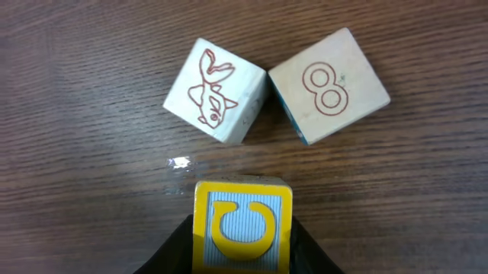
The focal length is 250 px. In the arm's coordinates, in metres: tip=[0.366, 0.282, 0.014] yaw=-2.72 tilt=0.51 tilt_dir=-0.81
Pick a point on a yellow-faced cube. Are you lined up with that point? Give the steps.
Yellow-faced cube: at (242, 202)
Spot straight below the gripper: (241, 227)
Offset right in the picture ≈ 0.004 m
Offset up in the picture ≈ 0.015 m
Picture right, in the arm's axes = (cos(yaw), sin(yaw)) = (cos(-2.72), sin(-2.72)) = (-0.912, -0.409)
Picture up, in the arm's axes = (-sin(yaw), cos(yaw)) = (0.409, -0.912)
Move = offset right × picture right + offset up × picture up = 0.004 × (-0.912, -0.409) + 0.015 × (0.409, -0.912) = (0.002, -0.015) m
Target = tip + move = (0.366, 0.282) + (0.002, -0.015) = (0.368, 0.267) m
Length of the move = √(0.002² + (-0.015)²) = 0.015 m
Lined up (within 0.02 m)? 0.015 < 0.02, so yes
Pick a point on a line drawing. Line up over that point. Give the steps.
Line drawing: at (206, 95)
Spot straight below the gripper: (241, 227)
Offset right in the picture ≈ -0.012 m
Offset up in the picture ≈ 0.049 m
Picture right, in the arm's axes = (cos(yaw), sin(yaw)) = (cos(-2.72), sin(-2.72)) = (-0.912, -0.409)
Picture up, in the arm's axes = (-sin(yaw), cos(yaw)) = (0.409, -0.912)
Move = offset right × picture right + offset up × picture up = -0.012 × (-0.912, -0.409) + 0.049 × (0.409, -0.912) = (0.031, -0.040) m
Target = tip + move = (0.366, 0.282) + (0.031, -0.040) = (0.397, 0.242) m
Length of the move = √(0.031² + (-0.040)²) = 0.051 m
Lined up before the move (within 0.02 m)? 0.051 ≥ 0.02, so no
